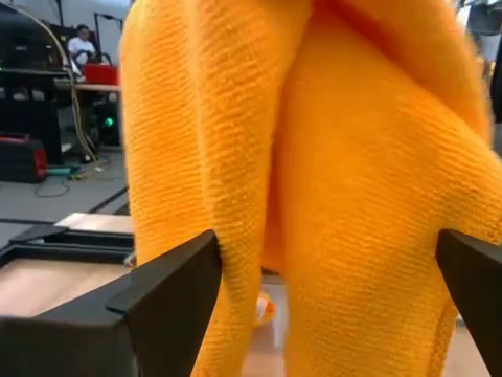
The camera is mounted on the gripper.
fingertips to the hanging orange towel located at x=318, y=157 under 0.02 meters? Nope
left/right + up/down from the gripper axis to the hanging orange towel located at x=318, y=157 Left 0.004 meters / up 0.029 meters
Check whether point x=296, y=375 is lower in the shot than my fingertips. Yep
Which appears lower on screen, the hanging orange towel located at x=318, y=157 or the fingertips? The fingertips
